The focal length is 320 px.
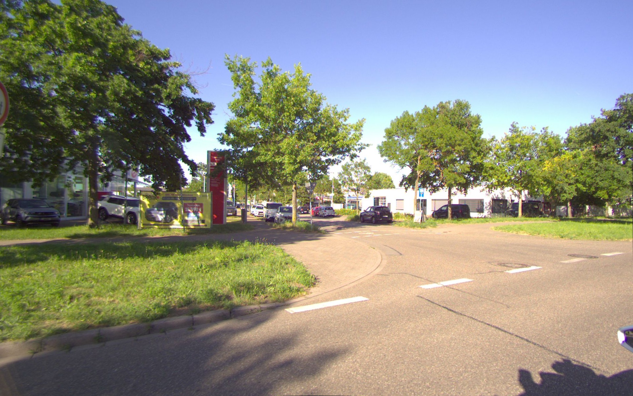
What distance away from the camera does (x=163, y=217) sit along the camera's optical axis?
1611 cm

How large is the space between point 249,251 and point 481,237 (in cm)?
1126

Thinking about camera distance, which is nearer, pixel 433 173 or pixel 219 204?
pixel 219 204

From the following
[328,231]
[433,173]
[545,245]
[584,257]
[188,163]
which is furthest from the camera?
[433,173]

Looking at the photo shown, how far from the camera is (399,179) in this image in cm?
3051

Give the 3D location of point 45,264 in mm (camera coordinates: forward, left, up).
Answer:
(7673, 6457, -1450)

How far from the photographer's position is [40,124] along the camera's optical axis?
45.7ft

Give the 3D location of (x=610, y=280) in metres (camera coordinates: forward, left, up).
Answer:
(6.57, -5.89, -1.55)

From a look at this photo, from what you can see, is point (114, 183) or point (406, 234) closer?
point (406, 234)

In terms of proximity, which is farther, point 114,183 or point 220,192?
point 114,183

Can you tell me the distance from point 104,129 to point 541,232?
21786mm

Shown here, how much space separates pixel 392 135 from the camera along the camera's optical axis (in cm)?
2648

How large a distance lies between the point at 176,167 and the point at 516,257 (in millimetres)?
14665

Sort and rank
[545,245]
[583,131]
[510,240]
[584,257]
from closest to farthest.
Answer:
[584,257]
[545,245]
[510,240]
[583,131]

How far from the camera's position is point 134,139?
1431 centimetres

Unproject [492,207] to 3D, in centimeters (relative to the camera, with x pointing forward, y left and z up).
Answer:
(4636, -2479, -98)

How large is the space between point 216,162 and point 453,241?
16063 mm

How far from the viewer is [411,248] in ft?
37.6

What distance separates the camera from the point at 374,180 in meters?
36.3

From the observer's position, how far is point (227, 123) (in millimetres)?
17793

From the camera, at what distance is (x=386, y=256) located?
999cm

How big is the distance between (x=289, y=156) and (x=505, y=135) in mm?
27514

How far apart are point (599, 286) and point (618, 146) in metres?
23.6
